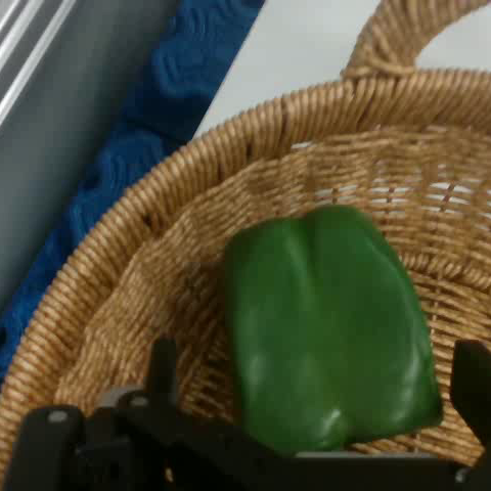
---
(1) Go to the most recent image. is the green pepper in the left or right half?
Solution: Right.
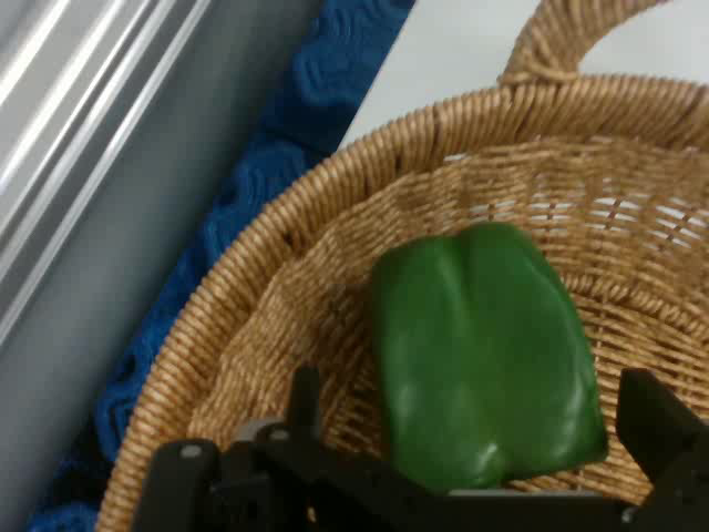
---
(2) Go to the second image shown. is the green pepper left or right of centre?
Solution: Right.
